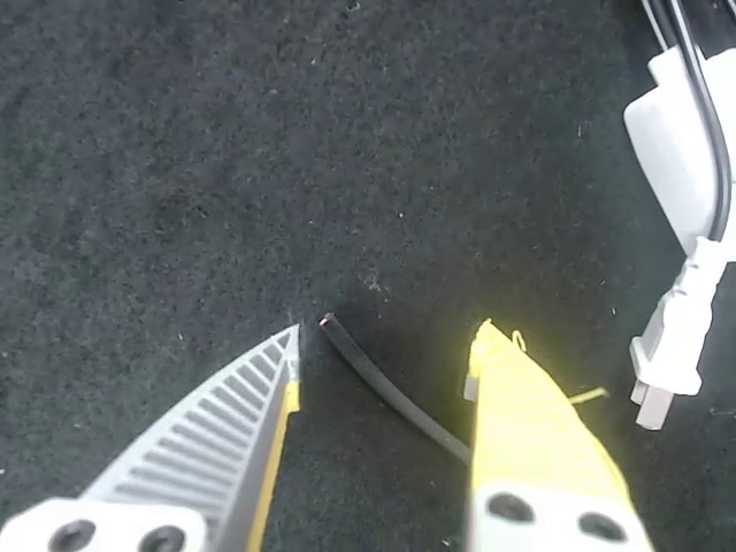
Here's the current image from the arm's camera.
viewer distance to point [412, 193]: 13.5 centimeters.
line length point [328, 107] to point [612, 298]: 9.2 centimeters.
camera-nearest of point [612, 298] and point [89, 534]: Point [89, 534].
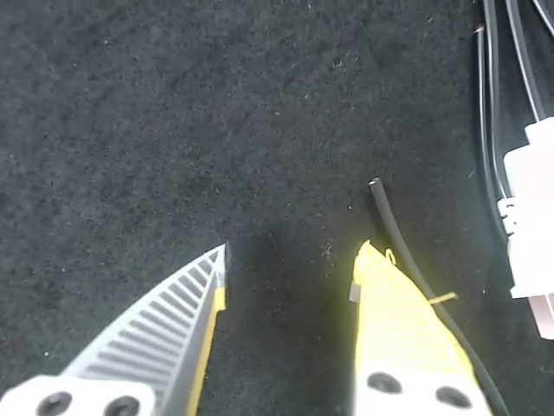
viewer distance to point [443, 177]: 15.1 centimeters.
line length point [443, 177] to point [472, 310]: 5.5 centimeters.
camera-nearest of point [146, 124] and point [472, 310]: Point [146, 124].
